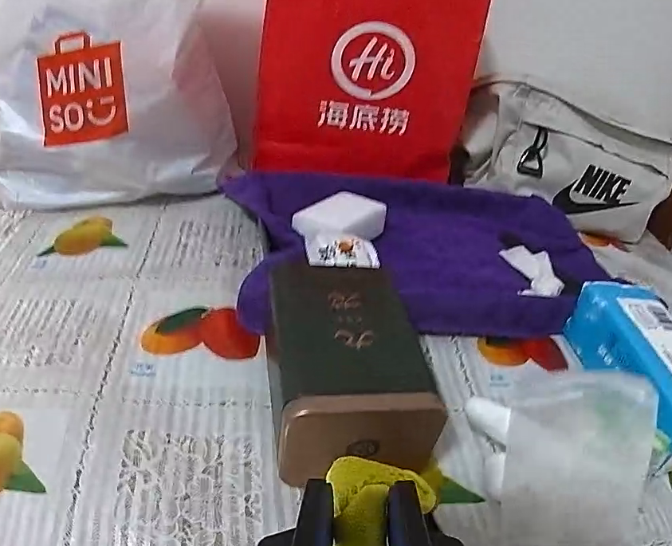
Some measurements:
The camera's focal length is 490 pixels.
Prompt: I'd like the distance from the camera to the surface at (536,171). [m] Reply in plain English.
Response: The photo places the surface at (536,171) at a depth of 0.557 m.

Prompt: How far is the surface at (10,294) from the surface at (534,214)? [m] Reply in plain English.
Response: The distance from the surface at (10,294) to the surface at (534,214) is 0.529 m.

Prompt: The surface at (10,294) vs the surface at (537,396), which is nearer the lens? Reply in plain English.
Response: Measured from the camera, the closer of the surface at (10,294) and the surface at (537,396) is the surface at (537,396).

Prompt: Could you estimate how far the surface at (289,174) is from the camera? [m] Reply in plain English.
Response: The estimated depth of the surface at (289,174) from the camera is 0.490 m.

Prompt: Range to the surface at (134,312)? [m] Reply in plain English.
Response: The estimated depth of the surface at (134,312) from the camera is 0.340 m.

Prompt: Report the depth value at the surface at (534,214). [m] Reply in plain English.
Response: In this image, the depth of the surface at (534,214) is roughly 0.526 m.

Prompt: Give me the depth of the surface at (408,253). [m] Reply in plain English.
Response: The surface at (408,253) has a depth from the camera of 0.458 m.

